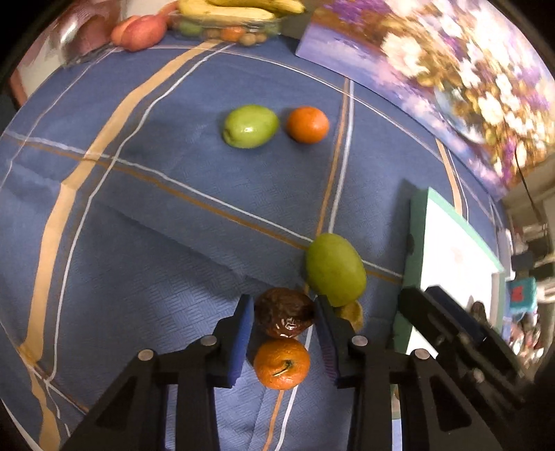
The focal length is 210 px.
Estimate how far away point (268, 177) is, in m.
0.167
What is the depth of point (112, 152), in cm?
13.3
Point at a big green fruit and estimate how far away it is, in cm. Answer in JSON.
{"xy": [335, 269], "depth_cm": 12.8}
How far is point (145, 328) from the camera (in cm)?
11.5
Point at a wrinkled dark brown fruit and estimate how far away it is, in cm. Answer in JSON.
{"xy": [283, 316], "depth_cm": 11.6}
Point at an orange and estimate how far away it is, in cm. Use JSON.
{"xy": [282, 363], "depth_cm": 11.0}
